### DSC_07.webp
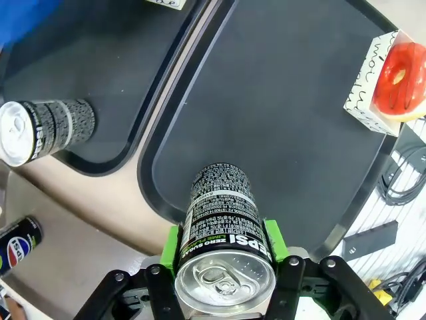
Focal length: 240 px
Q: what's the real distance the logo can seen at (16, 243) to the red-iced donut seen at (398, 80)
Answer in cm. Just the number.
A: 47.8
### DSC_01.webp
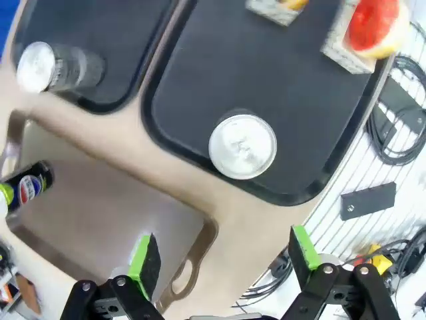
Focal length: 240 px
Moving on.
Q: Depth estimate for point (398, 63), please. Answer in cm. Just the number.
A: 36.8
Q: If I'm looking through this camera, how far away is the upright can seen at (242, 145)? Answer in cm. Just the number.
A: 18.3
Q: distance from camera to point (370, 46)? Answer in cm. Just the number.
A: 18.5
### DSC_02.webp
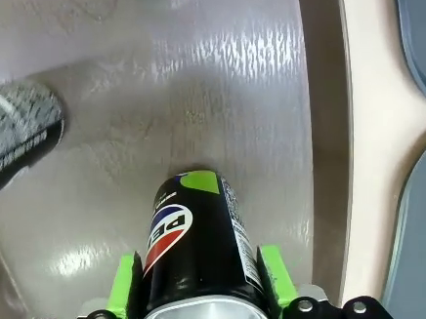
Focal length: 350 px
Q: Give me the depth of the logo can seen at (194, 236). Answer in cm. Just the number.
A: 13.4
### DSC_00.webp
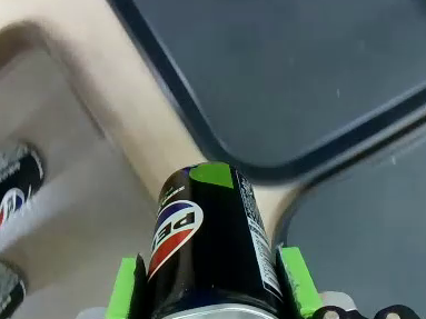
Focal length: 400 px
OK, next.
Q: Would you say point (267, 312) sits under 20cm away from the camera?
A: Yes.
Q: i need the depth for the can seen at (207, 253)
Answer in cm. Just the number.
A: 12.4
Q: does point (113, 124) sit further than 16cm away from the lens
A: Yes.
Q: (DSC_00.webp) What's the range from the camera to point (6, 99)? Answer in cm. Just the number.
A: 29.6
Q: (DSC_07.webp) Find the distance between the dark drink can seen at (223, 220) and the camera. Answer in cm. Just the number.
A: 11.7
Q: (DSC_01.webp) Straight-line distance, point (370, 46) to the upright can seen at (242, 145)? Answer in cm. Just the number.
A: 17.0
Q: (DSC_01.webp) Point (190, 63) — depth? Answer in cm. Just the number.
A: 27.6
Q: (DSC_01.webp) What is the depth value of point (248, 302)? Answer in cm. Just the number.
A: 52.2
